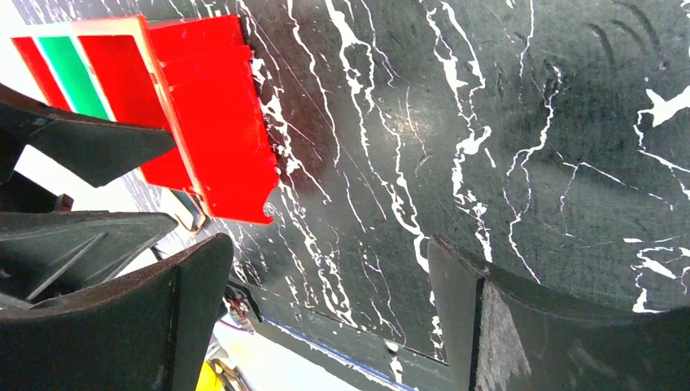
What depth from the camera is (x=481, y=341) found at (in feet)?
0.30

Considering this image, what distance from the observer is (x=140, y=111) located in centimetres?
30.9

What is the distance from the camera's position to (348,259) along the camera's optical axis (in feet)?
1.06

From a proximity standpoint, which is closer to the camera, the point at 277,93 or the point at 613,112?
the point at 613,112

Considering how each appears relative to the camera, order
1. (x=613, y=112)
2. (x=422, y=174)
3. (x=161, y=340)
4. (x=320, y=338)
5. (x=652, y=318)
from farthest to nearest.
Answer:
(x=320, y=338) > (x=422, y=174) > (x=613, y=112) > (x=161, y=340) > (x=652, y=318)

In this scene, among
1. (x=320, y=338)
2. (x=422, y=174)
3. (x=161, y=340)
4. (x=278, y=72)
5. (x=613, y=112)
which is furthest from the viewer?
(x=320, y=338)

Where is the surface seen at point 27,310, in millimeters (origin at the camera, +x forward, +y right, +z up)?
(67, -61, -21)

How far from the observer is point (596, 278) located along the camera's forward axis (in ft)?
0.60

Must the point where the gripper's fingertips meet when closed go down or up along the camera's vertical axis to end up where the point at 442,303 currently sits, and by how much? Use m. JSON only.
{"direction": "down", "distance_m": 0.019}

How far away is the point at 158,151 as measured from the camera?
10.47 inches

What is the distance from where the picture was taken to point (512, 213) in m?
0.20

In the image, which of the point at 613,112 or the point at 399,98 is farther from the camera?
the point at 399,98

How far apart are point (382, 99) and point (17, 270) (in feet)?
0.71

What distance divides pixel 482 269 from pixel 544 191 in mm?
102

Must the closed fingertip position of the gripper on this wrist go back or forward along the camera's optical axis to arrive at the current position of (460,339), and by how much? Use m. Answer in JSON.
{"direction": "back", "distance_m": 0.043}

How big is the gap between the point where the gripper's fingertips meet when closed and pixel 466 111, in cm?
10.1

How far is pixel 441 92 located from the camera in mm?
187

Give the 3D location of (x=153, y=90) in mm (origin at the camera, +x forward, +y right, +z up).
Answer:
(311, -171, 96)

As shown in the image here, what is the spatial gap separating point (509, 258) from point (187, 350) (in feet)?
0.59

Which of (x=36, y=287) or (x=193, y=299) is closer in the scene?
(x=193, y=299)

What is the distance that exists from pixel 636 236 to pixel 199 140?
26.1cm

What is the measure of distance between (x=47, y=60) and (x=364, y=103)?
342 mm

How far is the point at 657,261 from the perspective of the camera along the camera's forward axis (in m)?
0.16

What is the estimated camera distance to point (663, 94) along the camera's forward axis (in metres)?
0.13

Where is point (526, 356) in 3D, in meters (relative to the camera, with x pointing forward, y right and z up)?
(0.069, 0.036, -0.031)

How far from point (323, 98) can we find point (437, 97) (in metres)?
0.09

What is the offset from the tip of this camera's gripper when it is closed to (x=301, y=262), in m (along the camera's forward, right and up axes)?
(0.236, -0.040, -0.052)
